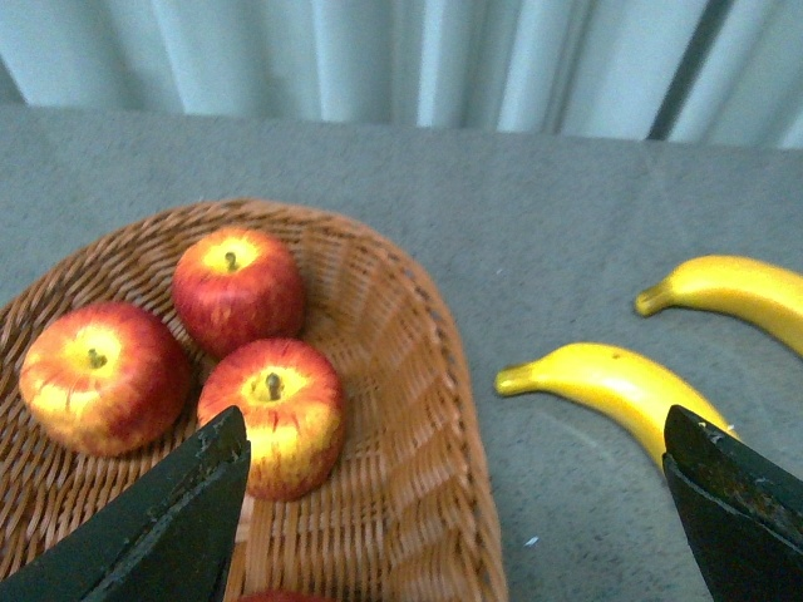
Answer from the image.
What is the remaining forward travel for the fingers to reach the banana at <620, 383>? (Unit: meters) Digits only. 0.144
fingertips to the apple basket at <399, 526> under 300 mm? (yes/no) Yes.
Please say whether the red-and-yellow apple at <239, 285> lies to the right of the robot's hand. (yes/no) No.
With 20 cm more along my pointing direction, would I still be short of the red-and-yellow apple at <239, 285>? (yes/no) No.
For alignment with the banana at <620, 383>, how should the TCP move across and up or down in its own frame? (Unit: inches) 4.5 right, 4.2 down
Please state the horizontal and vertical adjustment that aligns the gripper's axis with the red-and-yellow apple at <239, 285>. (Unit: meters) 0.090 left, 0.046 down
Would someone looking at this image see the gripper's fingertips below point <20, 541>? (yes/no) No.
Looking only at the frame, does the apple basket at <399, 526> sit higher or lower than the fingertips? Lower.
